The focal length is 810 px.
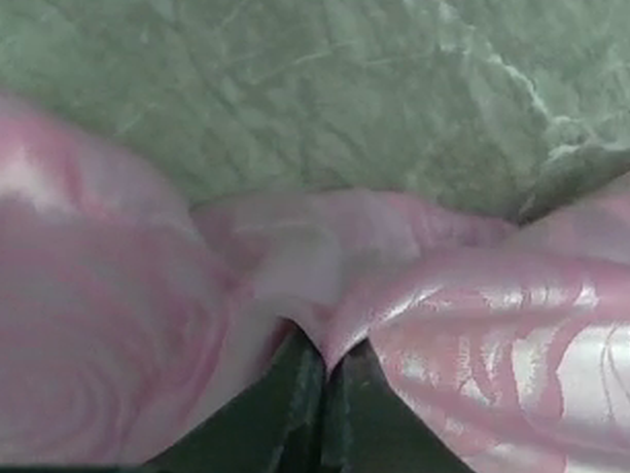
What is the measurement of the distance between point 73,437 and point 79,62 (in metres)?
0.119

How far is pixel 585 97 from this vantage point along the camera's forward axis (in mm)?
388

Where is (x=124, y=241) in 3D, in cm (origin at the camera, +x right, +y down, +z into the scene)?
(-6.1, 0.2, 26.3)

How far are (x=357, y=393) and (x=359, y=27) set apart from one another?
0.236 meters

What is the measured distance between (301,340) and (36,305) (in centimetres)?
14.8

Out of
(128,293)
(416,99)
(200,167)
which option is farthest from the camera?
(416,99)

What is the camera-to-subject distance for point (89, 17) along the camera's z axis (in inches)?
10.41

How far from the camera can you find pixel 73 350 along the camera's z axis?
255 mm

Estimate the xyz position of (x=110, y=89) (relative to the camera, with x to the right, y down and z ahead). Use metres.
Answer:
(-0.068, -0.049, 0.273)

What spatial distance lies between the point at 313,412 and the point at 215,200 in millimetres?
207

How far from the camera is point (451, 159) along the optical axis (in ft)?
1.165

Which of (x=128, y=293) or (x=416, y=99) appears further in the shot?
(x=416, y=99)

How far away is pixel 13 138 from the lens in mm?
248

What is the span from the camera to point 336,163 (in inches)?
12.80

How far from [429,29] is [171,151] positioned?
0.120m

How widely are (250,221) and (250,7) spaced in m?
0.077

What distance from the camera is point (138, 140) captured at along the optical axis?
0.926ft

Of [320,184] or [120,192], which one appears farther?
[320,184]

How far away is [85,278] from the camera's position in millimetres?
257

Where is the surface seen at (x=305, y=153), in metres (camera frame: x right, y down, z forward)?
(-0.003, -0.033, 0.317)

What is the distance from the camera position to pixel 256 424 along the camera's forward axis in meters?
0.093

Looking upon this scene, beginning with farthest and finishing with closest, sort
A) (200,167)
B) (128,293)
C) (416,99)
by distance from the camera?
(416,99) > (200,167) > (128,293)
